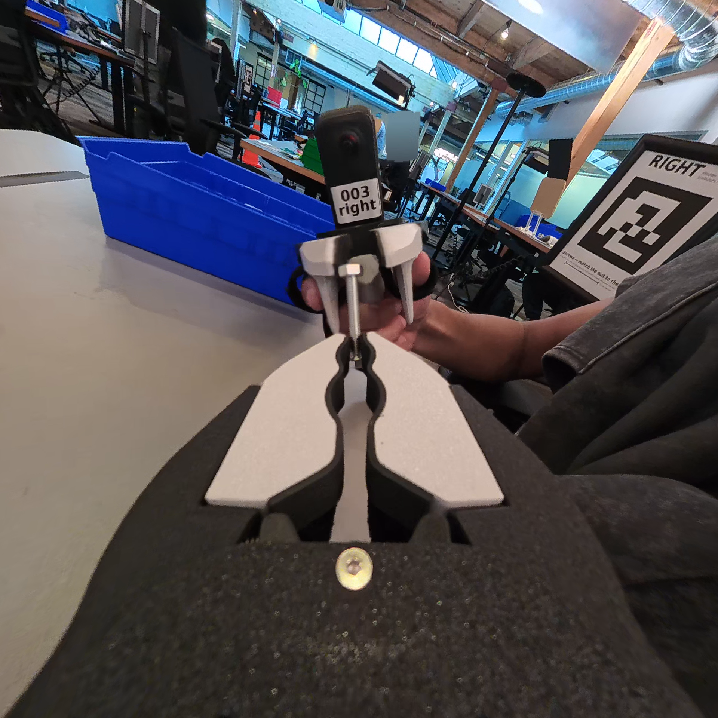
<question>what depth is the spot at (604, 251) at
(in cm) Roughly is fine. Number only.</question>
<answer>65</answer>
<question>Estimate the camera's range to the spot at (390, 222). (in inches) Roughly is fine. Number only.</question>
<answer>9</answer>
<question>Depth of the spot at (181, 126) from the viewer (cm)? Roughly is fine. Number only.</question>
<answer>257</answer>
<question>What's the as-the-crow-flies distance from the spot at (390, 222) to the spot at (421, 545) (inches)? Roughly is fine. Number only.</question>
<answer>9</answer>
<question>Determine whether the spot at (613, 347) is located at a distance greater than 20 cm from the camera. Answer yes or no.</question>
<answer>yes</answer>
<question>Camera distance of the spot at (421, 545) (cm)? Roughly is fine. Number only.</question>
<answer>5</answer>
